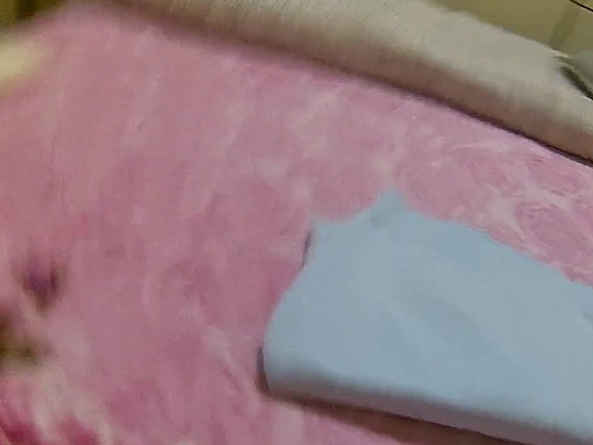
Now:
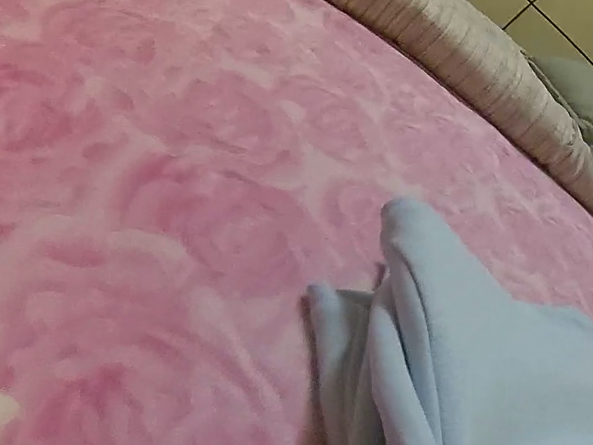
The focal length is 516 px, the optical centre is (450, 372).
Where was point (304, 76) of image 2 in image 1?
[316, 156]
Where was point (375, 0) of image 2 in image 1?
[381, 62]
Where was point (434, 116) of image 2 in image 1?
[453, 149]
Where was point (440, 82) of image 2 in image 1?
[468, 114]
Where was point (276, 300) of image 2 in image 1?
[272, 325]
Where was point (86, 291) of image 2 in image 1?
[147, 340]
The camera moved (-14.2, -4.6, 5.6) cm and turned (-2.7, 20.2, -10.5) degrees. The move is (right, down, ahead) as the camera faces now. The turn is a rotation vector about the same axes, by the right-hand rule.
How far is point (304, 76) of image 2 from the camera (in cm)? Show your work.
Match in image 1: (316, 156)
Lens distortion: too large to triangulate
Estimated depth ≈ 37.1 cm
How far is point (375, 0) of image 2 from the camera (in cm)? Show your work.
Match in image 1: (381, 62)
Lens distortion: too large to triangulate
Estimated depth ≈ 58.7 cm
